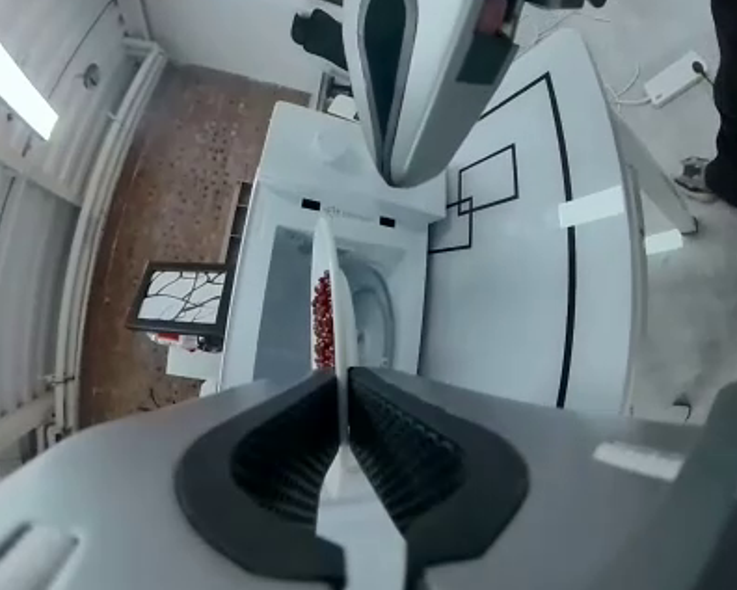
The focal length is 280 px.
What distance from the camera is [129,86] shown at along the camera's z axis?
1826 millimetres

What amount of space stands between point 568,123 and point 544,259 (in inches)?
5.33

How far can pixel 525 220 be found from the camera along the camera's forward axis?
0.854ft

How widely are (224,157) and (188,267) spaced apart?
2.654m

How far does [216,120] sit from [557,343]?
327.1 centimetres

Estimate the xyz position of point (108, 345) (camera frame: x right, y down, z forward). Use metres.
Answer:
(-2.255, 0.554, 1.948)

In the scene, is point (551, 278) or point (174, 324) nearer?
point (551, 278)

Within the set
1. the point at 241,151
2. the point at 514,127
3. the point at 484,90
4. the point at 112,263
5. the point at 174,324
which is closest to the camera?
the point at 484,90

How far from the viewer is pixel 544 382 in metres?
0.232

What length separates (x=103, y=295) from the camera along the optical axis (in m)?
1.924

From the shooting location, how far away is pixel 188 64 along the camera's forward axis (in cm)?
206.4

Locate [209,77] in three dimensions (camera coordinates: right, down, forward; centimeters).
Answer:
(-176.5, -234.5, 221.8)

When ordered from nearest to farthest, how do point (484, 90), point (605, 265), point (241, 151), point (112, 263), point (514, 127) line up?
point (484, 90) < point (605, 265) < point (514, 127) < point (112, 263) < point (241, 151)

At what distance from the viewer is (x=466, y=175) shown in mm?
339

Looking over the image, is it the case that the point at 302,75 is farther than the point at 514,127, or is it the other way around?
the point at 302,75

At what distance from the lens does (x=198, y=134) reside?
2.236 metres

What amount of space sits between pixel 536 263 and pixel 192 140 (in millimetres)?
3128

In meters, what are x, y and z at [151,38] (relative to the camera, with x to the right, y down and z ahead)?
(-2.187, -2.475, 1.590)

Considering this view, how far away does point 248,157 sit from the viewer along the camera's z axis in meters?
2.468

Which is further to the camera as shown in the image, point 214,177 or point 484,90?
point 214,177

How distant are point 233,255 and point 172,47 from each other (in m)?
2.366

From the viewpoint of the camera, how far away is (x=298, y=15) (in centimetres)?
159.9

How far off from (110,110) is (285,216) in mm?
3248
